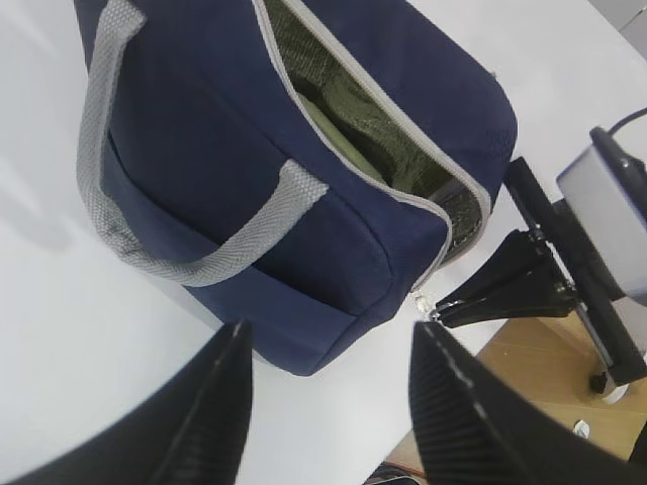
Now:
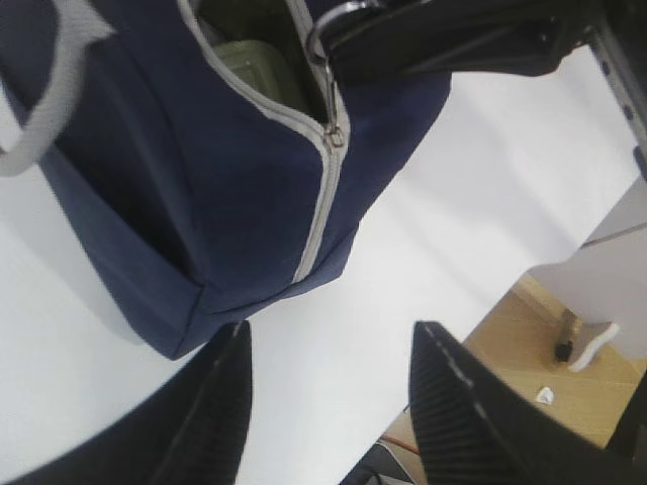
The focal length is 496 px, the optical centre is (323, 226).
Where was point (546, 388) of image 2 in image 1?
[582, 421]
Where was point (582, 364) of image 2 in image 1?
[618, 396]
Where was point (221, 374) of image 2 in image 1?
on the gripper
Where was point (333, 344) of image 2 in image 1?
[347, 361]
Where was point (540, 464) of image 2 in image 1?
on the gripper
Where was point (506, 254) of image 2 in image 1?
hidden
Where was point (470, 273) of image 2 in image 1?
hidden
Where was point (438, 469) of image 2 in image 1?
on the gripper
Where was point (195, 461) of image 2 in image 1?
on the gripper
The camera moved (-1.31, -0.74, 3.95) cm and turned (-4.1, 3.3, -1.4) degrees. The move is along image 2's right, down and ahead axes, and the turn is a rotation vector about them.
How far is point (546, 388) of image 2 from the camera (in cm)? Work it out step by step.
Same point in image 1: (582, 421)
Lens distortion: small
With the camera's turn undone = (582, 421) rotated by (4.1, -3.3, 1.4) degrees = (537, 382)
Shift in x = 537 - 546 = -9 px, too small to triangulate
Estimated depth: about 143.2 cm
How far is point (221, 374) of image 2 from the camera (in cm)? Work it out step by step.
Same point in image 1: it moves with the camera, so can't triangulate
Estimated depth: about 9.0 cm
